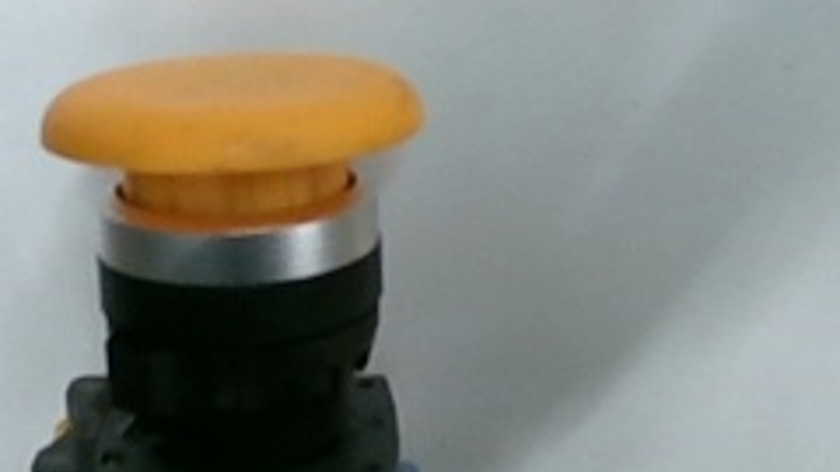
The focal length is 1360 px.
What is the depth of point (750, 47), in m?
0.168
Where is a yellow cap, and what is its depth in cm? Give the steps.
Location: (222, 141)
Edges: (54, 150), (418, 128)
Size in pixels = sqrt((418 - 54)^2 + (150 - 128)^2) = 365 px
Physical size ≈ 3.8 cm
Depth = focal length * physical size / size in pixels = 1360 * 3.8 / 365 = 14.2 cm
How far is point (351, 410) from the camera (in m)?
0.144
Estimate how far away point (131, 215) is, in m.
0.138
